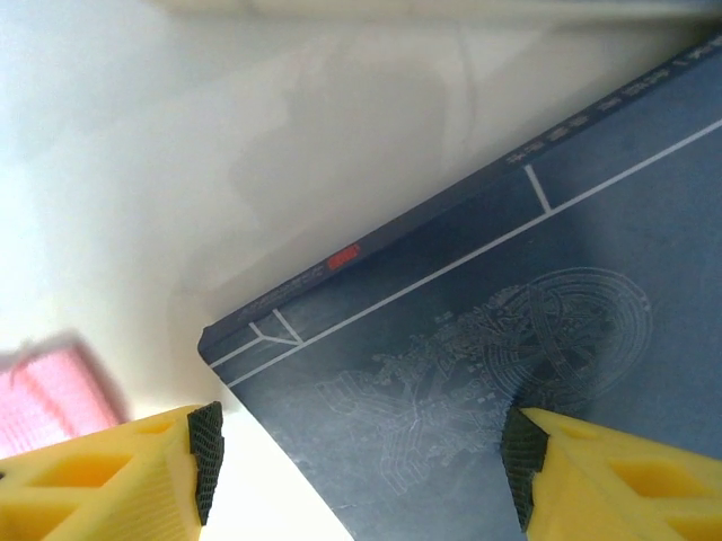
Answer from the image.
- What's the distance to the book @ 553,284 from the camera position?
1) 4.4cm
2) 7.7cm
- 2
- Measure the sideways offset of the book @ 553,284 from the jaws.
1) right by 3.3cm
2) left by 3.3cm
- 1
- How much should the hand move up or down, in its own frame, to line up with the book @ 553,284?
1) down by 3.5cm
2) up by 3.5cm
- 2
